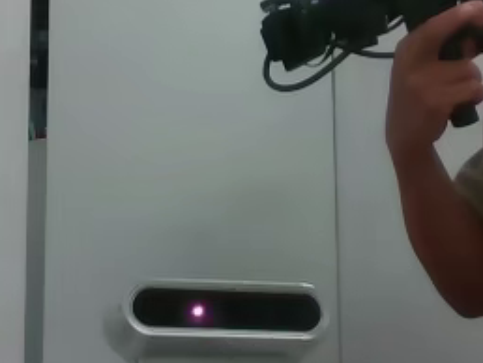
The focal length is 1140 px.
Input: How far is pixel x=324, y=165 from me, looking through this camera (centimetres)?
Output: Seen from the camera, pixel x=324, y=165 lies at a depth of 160.1 cm.
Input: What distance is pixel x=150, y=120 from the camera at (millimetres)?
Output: The estimated depth of pixel x=150, y=120 from the camera is 1545 mm.
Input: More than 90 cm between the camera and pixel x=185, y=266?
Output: yes
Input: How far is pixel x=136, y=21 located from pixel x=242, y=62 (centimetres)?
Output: The distance separating pixel x=136, y=21 and pixel x=242, y=62 is roughly 16.0 cm.
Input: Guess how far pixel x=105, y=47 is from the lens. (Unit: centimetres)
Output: The distance between the lens and pixel x=105, y=47 is 155.1 cm.
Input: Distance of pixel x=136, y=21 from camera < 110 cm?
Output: no
